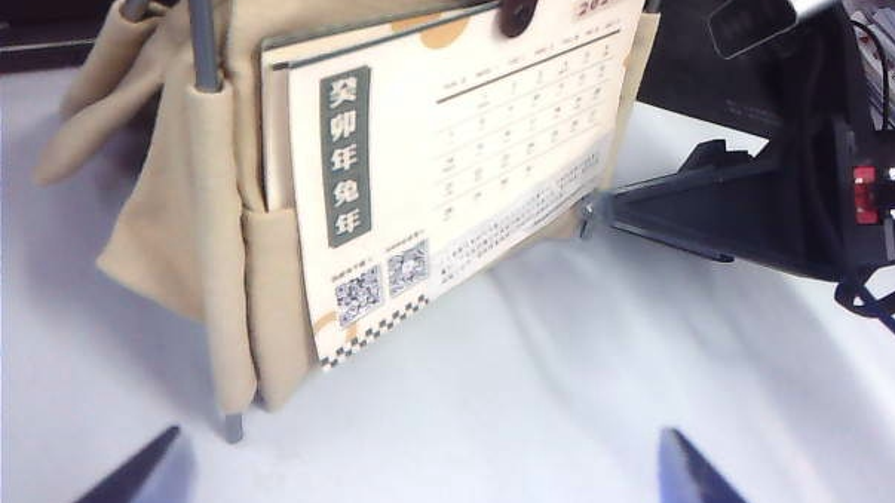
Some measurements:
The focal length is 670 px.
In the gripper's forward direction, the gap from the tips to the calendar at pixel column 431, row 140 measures 0.113 metres.
